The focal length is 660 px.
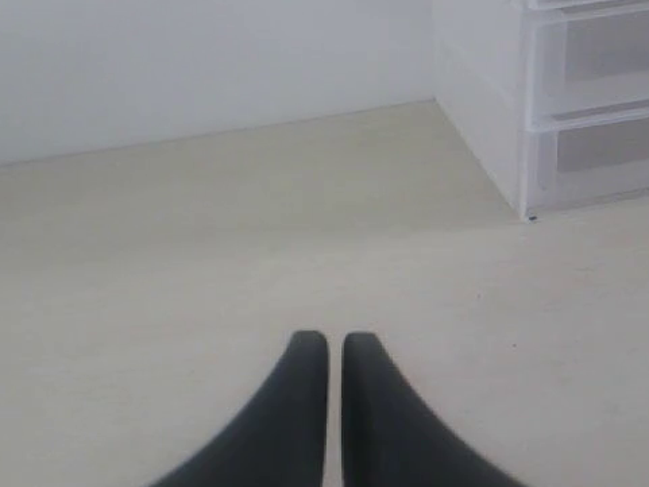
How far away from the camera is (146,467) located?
0.335 metres

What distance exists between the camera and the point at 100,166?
2.129ft

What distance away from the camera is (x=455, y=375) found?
358 millimetres

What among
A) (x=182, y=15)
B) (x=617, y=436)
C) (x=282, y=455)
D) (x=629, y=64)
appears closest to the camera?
(x=282, y=455)

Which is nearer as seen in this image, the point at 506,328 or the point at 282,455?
the point at 282,455

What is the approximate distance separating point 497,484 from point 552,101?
1.361 feet

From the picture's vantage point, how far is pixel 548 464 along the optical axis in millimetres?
305

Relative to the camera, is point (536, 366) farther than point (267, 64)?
No

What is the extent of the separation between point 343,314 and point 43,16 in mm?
393

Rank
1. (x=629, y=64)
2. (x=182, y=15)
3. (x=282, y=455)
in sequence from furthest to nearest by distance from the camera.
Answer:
(x=182, y=15), (x=629, y=64), (x=282, y=455)

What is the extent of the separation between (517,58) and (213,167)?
293mm

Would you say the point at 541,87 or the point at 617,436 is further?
the point at 541,87

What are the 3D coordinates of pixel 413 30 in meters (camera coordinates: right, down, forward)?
(0.085, -0.205, 0.632)

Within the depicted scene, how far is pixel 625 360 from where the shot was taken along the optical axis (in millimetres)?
350

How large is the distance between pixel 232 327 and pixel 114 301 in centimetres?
9.6

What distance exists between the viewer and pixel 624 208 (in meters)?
0.467

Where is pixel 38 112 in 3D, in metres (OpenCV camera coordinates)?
(-0.267, -0.123, 0.632)

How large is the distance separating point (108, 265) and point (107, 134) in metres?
0.204

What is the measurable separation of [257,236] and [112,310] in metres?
0.115

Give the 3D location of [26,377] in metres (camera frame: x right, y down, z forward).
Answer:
(-0.177, 0.079, 0.406)

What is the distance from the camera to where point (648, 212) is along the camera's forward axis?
0.458 metres

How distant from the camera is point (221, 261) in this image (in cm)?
48.1

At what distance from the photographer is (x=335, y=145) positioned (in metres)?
0.616
